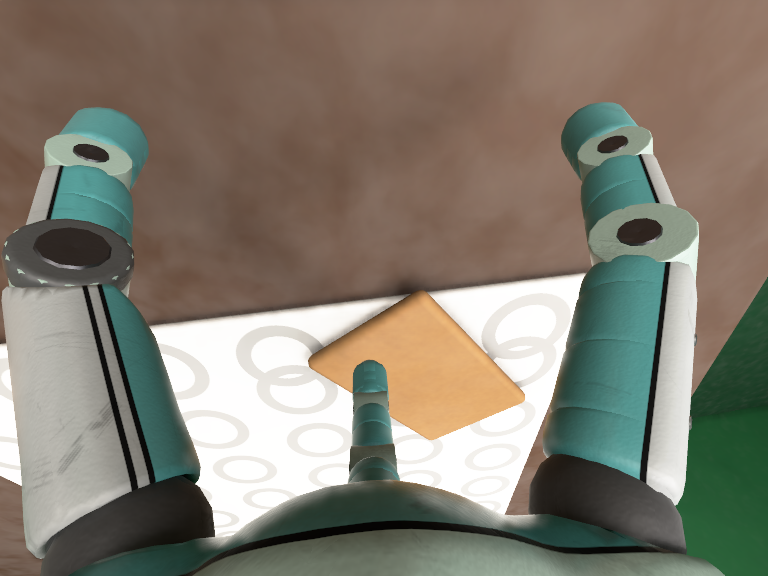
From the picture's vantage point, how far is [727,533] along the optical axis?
1615 millimetres

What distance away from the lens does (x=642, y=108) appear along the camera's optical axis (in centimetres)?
16.3

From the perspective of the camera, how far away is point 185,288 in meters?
0.210

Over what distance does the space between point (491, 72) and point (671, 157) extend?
0.361 feet

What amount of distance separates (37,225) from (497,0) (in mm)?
160

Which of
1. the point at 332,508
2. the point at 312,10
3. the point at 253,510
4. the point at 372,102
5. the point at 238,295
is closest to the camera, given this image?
the point at 332,508

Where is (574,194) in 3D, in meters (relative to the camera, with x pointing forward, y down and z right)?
(0.189, -0.051, 0.103)

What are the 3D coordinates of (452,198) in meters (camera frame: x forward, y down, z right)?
(0.185, -0.048, 0.036)

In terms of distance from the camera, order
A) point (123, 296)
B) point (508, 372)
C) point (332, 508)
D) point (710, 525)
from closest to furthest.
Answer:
point (332, 508) < point (123, 296) < point (508, 372) < point (710, 525)

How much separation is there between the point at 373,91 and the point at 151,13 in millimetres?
85

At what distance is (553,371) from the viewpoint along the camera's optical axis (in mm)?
284

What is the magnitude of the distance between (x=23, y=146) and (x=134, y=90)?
60 millimetres

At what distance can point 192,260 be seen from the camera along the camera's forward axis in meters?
0.198

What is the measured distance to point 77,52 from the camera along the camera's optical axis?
0.437 ft

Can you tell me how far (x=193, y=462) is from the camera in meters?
0.053

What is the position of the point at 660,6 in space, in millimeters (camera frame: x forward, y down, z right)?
(138, -111, 109)

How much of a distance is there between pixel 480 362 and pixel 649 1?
7.99 inches

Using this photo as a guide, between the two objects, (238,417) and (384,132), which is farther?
(238,417)

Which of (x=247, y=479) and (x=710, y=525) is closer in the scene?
(x=247, y=479)

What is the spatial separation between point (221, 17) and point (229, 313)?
157mm

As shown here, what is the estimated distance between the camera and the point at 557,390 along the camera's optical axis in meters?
0.060

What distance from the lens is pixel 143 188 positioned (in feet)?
0.554

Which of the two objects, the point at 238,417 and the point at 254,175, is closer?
the point at 254,175
